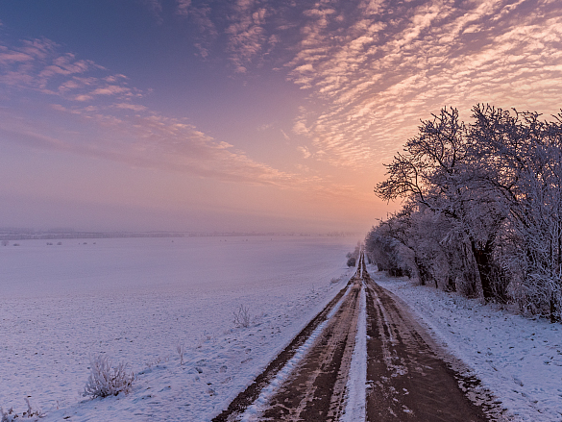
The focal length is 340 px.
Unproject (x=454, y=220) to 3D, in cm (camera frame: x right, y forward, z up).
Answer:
(1010, 1771, -61)

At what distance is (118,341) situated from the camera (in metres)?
19.9

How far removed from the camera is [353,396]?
7.39 m

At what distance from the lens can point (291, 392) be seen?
7.98m

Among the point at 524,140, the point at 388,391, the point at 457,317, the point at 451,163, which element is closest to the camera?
the point at 388,391

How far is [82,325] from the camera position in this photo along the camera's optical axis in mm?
25472

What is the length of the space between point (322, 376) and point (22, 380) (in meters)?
12.7

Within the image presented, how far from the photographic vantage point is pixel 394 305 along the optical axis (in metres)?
20.4

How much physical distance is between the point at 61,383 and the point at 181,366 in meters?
5.73

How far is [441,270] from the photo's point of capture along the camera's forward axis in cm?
2545

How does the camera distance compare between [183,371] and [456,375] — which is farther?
[183,371]

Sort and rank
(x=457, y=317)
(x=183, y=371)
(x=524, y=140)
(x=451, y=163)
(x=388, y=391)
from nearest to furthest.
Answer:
(x=388, y=391) → (x=183, y=371) → (x=524, y=140) → (x=457, y=317) → (x=451, y=163)

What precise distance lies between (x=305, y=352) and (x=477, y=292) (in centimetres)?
1589

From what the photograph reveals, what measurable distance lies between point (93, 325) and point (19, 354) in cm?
555

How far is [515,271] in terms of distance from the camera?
1393cm

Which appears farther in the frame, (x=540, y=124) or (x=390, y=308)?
(x=390, y=308)

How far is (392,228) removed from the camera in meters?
33.4

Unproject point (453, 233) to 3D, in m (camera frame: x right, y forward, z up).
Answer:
(10.25, 18.10, -1.35)

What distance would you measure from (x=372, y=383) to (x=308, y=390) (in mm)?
1574

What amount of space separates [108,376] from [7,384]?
7.44 metres

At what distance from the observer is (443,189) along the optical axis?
18.6 meters

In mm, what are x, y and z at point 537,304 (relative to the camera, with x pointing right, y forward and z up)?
(11155, 12707, -4088)

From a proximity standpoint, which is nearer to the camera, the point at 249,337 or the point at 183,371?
the point at 183,371
